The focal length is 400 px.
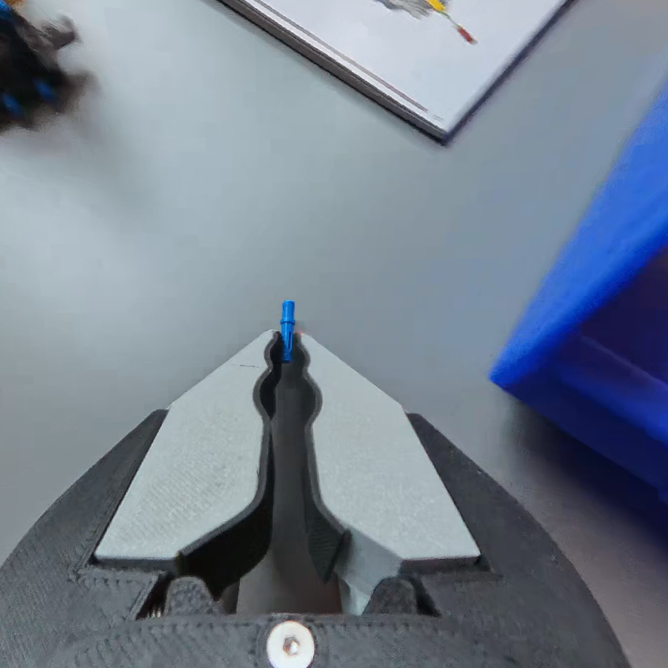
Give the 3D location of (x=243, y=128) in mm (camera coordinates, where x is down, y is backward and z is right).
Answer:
(-94, -193, -45)

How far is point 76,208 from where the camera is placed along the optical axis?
0.166 m

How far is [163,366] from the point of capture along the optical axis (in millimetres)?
148

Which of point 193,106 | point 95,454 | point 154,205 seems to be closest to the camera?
point 95,454

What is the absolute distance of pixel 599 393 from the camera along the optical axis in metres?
0.113

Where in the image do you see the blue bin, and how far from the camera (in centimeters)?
(635, 311), 18.4 centimeters

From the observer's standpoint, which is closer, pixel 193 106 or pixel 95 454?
pixel 95 454

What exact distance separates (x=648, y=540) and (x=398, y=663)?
5.97 inches

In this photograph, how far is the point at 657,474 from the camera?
0.124m

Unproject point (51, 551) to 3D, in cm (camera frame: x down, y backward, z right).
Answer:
(3.5, -5.6, -4.6)

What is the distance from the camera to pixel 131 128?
0.185 metres

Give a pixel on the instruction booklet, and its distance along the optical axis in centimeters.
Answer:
(379, 4), 22.6 centimeters

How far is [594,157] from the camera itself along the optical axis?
21.3 centimetres

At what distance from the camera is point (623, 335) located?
0.587 ft

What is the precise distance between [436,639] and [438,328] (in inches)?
5.16

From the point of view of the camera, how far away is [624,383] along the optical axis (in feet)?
0.373

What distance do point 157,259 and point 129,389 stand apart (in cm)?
5.7

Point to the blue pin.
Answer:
(287, 329)

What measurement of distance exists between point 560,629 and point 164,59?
0.255 m

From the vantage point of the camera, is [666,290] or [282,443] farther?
[666,290]
